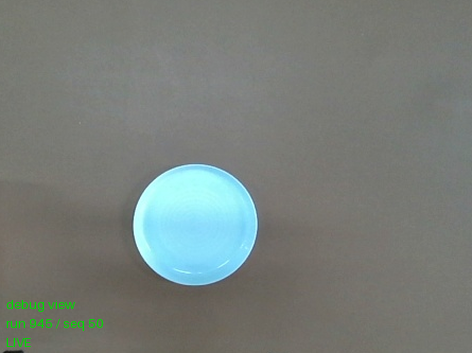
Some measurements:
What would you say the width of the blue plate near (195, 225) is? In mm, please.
184
